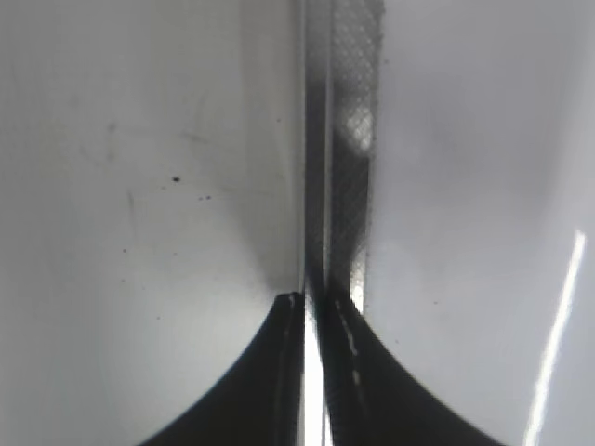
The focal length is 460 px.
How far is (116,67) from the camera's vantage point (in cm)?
10.3

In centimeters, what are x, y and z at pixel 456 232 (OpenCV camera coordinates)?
(4.1, 0.7, 12.0)

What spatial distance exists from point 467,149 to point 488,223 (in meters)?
0.02

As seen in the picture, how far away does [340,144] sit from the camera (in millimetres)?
109

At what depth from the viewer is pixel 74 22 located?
9.7 cm

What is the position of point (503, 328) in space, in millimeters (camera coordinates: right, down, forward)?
(59, 34, 131)

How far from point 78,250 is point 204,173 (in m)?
0.04

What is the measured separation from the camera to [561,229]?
0.396ft

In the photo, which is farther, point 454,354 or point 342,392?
point 454,354

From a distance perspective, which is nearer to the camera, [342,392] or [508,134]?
[342,392]

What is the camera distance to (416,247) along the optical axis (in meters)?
0.12

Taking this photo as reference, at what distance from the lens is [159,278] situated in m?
0.12

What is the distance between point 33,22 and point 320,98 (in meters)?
0.06

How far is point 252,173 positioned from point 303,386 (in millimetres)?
67

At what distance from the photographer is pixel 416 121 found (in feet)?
0.36

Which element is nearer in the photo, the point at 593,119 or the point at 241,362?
the point at 241,362

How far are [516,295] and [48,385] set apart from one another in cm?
13.5

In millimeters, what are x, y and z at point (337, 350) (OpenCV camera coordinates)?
(8, 28, 89)

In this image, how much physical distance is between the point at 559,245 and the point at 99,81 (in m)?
0.12

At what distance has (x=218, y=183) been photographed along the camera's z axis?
11.3 centimetres

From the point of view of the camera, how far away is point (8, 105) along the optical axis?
10.4 centimetres
